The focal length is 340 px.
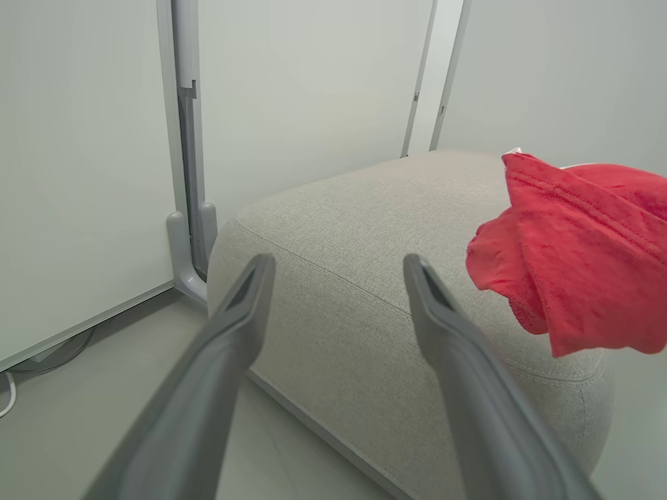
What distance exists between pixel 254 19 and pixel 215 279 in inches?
21.82

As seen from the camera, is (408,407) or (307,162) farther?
(307,162)

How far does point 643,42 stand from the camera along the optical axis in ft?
3.125

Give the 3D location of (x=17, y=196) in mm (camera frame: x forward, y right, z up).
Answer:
(501, -467, 80)

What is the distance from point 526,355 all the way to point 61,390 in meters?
0.748

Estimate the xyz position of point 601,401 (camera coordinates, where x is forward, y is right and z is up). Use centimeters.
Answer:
(30.2, 25.2, -14.3)

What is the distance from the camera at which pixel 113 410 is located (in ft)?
1.949

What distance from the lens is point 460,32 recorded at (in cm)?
126.2

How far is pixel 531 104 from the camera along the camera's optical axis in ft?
3.956

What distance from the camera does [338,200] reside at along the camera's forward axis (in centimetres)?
55.1

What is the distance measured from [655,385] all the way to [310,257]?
34.71 inches

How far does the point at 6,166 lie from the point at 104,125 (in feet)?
0.486

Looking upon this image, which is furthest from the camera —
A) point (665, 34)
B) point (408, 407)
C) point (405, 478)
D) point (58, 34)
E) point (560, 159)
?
point (560, 159)

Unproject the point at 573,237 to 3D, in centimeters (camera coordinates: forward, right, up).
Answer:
(18.2, 13.5, 0.7)

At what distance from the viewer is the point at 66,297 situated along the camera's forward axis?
612 mm

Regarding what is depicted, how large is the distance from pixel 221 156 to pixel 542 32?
1.177 meters

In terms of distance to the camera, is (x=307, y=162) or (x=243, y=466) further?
(x=307, y=162)

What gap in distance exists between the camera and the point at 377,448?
41.2 centimetres

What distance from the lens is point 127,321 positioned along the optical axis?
0.779m

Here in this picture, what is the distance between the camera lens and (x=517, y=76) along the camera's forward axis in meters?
1.200

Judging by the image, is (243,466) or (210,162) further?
(210,162)

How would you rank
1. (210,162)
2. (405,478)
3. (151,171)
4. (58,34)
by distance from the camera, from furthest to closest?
(210,162) → (151,171) → (58,34) → (405,478)

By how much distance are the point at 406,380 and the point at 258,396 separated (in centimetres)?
38.5
